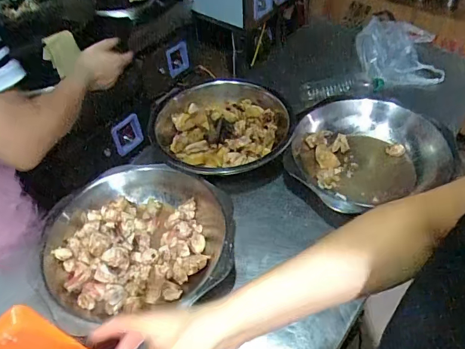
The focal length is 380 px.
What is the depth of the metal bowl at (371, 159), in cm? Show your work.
Edge pixels: (283, 156), (455, 155)
Real size ~ 38.0 cm
Apparent size = sqrt((455 - 283)**2 + (156 - 155)**2) = 172 px
Distance from the camera = focal length * real size / apparent size = 380 * 38.0 / 172 = 84.0 cm
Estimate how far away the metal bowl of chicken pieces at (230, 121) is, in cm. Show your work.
Edge pixels: (149, 127), (293, 127)
Real size ~ 34.1 cm
Apparent size = 293 - 149 = 144 px
Distance from the camera = focal length * real size / apparent size = 380 * 34.1 / 144 = 90.0 cm
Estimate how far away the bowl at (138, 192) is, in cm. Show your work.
Edge pixels: (43, 243), (233, 243)
Real size ~ 35.8 cm
Apparent size = 233 - 43 = 190 px
Distance from the camera = focal length * real size / apparent size = 380 * 35.8 / 190 = 71.6 cm
